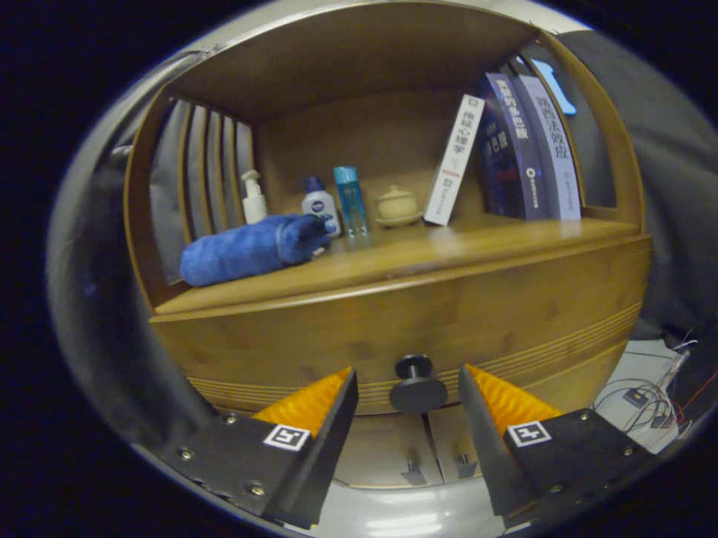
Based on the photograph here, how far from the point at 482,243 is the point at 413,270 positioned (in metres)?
0.068

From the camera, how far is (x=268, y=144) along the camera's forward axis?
47.0 cm

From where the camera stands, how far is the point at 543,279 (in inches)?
5.59

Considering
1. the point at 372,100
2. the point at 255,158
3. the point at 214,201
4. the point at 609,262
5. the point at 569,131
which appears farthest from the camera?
the point at 255,158

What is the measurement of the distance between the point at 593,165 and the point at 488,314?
0.848m

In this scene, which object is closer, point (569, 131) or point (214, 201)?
point (569, 131)

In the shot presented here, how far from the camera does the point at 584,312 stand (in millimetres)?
144

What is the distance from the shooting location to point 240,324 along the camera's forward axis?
17.6 cm

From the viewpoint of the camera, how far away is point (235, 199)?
406 millimetres

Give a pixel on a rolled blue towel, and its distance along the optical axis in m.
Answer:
(251, 249), 0.231 m

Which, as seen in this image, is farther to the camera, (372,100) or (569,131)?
(372,100)

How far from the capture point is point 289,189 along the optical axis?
1.621ft

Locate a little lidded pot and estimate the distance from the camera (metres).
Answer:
[397, 207], 0.380 metres

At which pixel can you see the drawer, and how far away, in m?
(404, 329), 0.160 m

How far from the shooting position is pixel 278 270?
247mm

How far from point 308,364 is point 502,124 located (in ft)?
1.273

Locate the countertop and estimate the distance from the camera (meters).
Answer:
[449, 251], 0.173 meters

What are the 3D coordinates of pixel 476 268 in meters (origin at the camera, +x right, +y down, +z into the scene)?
(0.078, -0.001, 0.149)

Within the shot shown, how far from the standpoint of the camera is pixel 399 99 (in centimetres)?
41.3

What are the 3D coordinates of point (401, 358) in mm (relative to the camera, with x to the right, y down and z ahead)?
(28, 73, 161)

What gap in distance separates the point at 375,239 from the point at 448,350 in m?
0.198
